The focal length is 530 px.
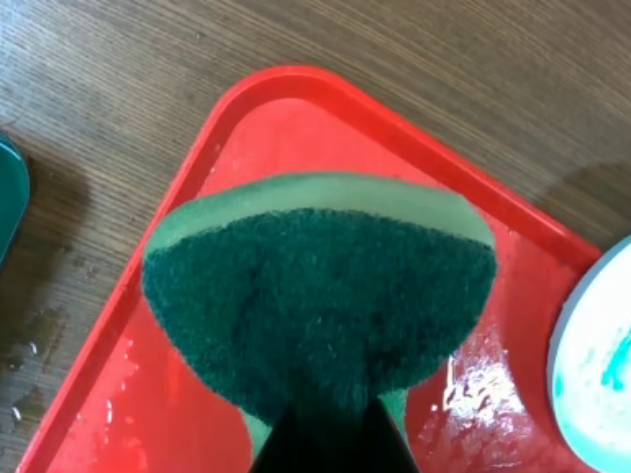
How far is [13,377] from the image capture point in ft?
0.861

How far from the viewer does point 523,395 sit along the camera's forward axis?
33.2 centimetres

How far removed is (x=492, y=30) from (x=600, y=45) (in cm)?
7.5

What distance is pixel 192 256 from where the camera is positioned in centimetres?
8.4

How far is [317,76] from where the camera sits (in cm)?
26.3

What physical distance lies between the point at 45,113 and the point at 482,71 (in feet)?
0.756

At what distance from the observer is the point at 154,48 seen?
26.0 centimetres

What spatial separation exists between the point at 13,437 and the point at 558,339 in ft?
0.988

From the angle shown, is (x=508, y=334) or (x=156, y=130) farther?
(x=508, y=334)

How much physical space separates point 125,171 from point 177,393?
0.118 meters

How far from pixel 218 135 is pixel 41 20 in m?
0.094

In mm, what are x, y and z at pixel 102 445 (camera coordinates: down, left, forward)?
(108, 109, 276)

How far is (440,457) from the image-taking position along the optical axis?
0.324 m

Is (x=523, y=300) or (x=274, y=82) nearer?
(x=274, y=82)

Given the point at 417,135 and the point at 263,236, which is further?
the point at 417,135

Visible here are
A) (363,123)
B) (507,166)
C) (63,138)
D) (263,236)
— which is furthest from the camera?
(507,166)

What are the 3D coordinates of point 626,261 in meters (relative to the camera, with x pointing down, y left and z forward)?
(0.015, -0.189, 0.312)

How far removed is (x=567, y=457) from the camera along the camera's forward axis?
0.348m

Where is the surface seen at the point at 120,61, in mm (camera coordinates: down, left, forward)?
(-84, 93, 257)

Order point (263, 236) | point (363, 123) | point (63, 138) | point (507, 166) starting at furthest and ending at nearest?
point (507, 166), point (363, 123), point (63, 138), point (263, 236)

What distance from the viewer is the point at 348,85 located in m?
0.266

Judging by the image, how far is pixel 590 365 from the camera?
33.0 cm
